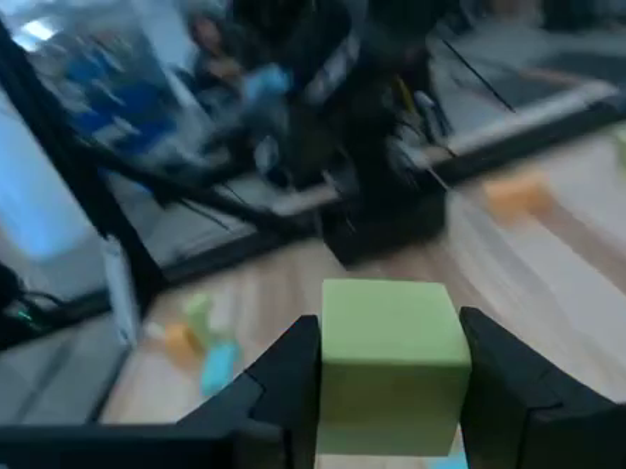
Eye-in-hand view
Operator: Based on the photo, is the orange block near (x=516, y=192) narrow enough to grip with fingers that open to 40mm? (yes/no)
Robot: no
Operator: Should the light-blue block near (x=221, y=359) go down or up in the frame in order to reach the orange block near (x=516, y=192)?
Robot: up
Operator: Toward the orange block near (x=516, y=192): must the light-blue block near (x=221, y=359) shift left or right in the frame?
Robot: right
